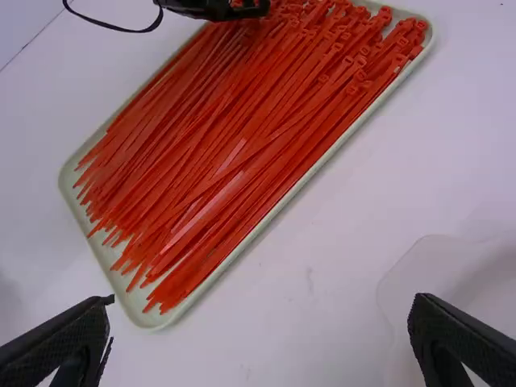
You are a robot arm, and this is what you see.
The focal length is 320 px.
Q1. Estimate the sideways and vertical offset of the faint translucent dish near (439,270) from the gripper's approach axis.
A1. Right 98 mm and down 38 mm.

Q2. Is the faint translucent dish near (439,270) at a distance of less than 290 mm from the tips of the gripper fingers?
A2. Yes.

